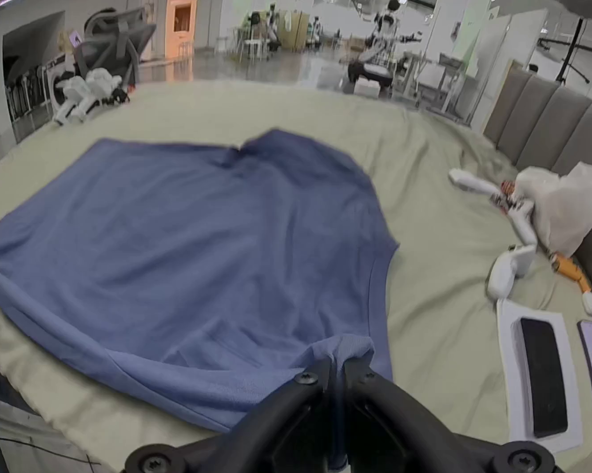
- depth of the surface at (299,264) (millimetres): 285
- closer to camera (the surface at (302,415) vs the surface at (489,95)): surface at (302,415)
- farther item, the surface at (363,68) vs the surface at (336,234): surface at (363,68)
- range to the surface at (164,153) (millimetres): 448
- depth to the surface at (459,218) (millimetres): 372
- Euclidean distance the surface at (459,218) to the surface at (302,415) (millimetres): 424
